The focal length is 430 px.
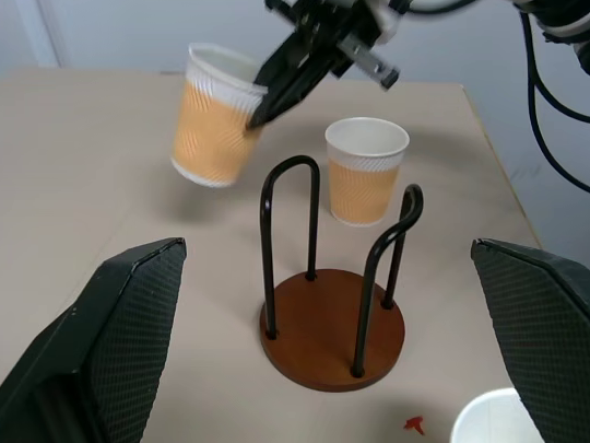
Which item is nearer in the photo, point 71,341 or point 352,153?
point 71,341

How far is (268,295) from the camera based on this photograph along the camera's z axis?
0.295 meters

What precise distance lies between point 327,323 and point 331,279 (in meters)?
0.045

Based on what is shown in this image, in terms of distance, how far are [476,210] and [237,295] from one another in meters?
0.252

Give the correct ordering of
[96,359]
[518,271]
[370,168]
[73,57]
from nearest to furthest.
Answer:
1. [96,359]
2. [518,271]
3. [370,168]
4. [73,57]

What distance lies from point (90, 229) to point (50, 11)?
0.662 metres

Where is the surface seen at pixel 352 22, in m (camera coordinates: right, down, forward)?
(0.035, -0.124, 0.267)

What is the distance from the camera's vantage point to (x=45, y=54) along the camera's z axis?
86.9 cm

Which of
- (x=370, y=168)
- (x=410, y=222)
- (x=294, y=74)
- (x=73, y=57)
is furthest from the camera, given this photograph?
(x=73, y=57)

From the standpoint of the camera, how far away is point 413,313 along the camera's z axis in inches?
13.03

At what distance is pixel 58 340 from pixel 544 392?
3.20 inches

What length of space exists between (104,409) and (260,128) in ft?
0.891

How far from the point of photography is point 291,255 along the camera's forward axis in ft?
1.249

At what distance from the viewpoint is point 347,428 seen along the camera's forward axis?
10.36 inches

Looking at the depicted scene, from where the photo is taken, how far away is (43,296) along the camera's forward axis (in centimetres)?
34.2

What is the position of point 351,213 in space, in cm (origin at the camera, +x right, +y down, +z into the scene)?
(5.2, -0.7, 40.3)

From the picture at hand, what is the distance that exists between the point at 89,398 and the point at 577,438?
0.244 feet

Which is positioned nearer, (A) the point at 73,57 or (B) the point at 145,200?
(B) the point at 145,200

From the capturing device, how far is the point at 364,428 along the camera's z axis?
26.3 centimetres

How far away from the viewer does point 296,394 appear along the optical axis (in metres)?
0.281

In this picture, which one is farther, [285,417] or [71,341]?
[285,417]

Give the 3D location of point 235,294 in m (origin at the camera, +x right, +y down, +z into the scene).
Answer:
(-0.048, 0.059, 0.345)

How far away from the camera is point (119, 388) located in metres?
0.067
